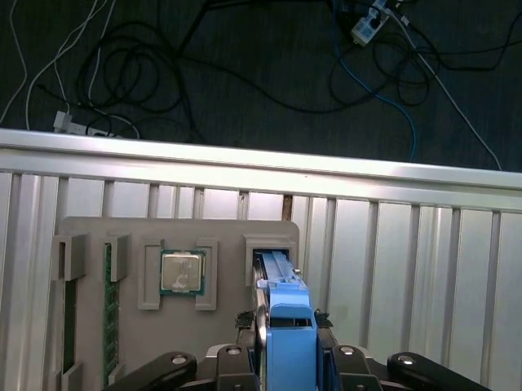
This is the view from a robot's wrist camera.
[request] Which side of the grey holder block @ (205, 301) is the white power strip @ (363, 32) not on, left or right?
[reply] left
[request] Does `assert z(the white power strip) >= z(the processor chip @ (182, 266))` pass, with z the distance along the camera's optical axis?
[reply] yes
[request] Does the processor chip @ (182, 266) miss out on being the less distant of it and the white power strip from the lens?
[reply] no
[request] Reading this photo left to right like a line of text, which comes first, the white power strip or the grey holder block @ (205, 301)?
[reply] the grey holder block
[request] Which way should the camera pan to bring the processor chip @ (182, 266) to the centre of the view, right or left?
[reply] left
